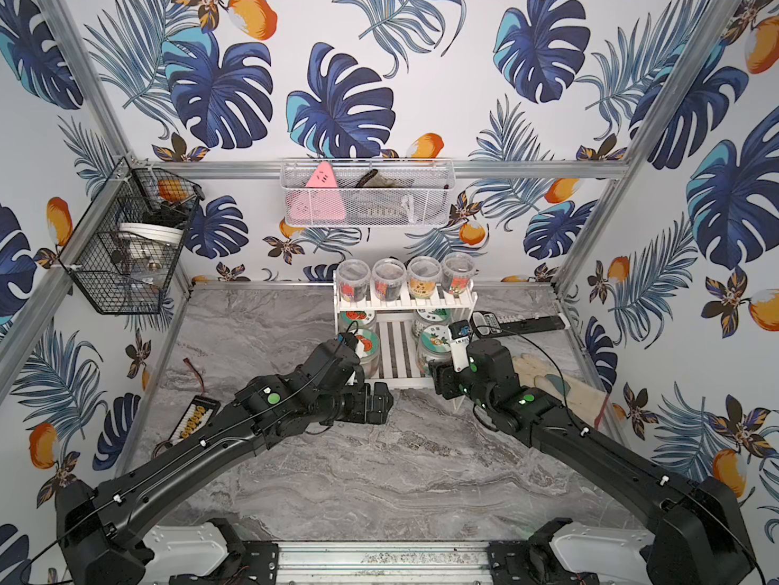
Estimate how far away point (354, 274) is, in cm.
79.0
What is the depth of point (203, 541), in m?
0.602
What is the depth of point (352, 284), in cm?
77.5
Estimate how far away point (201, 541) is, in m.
0.594
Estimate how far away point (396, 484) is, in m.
0.863
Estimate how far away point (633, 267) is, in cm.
95.8
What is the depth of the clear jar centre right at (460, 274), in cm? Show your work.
Opposite edges: (460, 251), (460, 297)
Actual size ≈ 9.5 cm
Size in the image = 297 - 251 = 46 px
Focal length ≈ 390 px
Distance = focal length * actual size / size in the image = 390 * 9.5 / 46 = 80.5 cm
